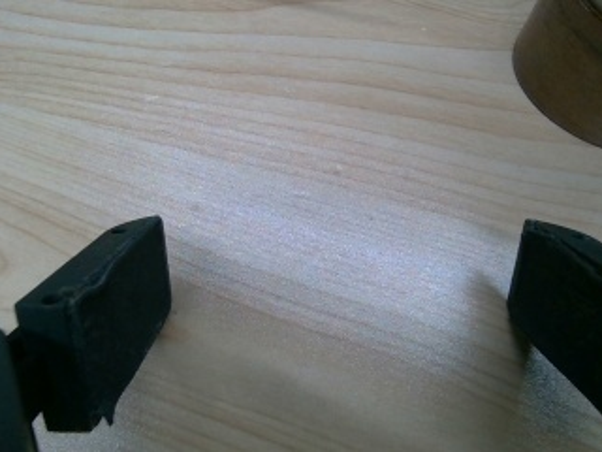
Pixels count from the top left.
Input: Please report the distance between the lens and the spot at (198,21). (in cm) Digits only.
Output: 14.7
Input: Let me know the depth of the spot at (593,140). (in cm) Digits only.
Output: 12.0
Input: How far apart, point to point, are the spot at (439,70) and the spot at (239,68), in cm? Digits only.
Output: 6.6
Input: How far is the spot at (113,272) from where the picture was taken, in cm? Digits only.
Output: 6.5
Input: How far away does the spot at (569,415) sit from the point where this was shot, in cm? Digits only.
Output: 8.9
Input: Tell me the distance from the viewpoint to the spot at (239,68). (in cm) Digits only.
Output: 13.6
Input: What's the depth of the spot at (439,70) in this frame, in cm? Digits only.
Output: 13.5
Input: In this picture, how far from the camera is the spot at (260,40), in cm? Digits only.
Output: 14.2
